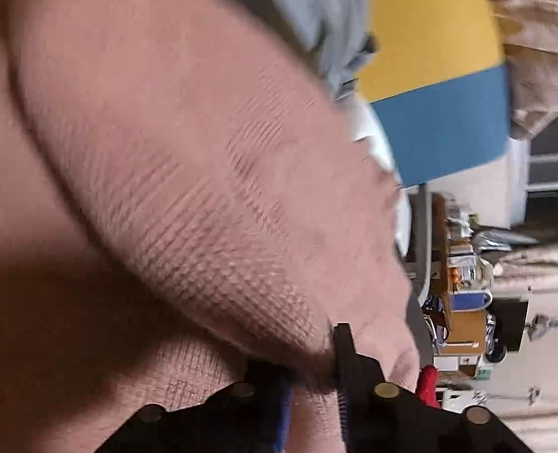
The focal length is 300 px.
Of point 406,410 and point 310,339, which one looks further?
point 310,339

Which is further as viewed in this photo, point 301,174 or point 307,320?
point 301,174

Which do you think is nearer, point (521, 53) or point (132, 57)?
point (132, 57)

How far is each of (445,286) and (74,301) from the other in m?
1.307

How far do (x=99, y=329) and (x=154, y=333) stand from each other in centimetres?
2.2

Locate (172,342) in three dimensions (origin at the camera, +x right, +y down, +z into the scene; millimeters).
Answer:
(-42, 43, 106)

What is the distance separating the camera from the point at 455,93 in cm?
70.9

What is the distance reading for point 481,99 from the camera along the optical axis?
0.707m

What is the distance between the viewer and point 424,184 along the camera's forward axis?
99.5cm

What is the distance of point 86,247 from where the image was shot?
9.0 cm

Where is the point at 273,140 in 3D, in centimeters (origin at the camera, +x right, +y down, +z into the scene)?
(-0.4, -4.8, 16.4)

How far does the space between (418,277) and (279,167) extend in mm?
780

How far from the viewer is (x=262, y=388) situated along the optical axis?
81 millimetres

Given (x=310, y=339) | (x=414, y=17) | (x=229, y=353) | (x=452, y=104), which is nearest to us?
(x=310, y=339)

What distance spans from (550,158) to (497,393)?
231.6 centimetres

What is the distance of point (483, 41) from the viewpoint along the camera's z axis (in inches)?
22.94

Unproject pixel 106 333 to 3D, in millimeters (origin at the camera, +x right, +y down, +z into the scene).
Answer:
(-63, 36, 91)

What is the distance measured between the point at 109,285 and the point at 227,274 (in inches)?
1.84

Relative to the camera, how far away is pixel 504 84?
66.4 cm

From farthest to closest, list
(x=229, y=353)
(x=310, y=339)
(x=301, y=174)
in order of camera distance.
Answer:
1. (x=301, y=174)
2. (x=229, y=353)
3. (x=310, y=339)

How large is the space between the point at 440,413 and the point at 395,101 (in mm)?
868

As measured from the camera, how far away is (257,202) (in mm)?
147

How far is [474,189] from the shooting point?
124.2cm
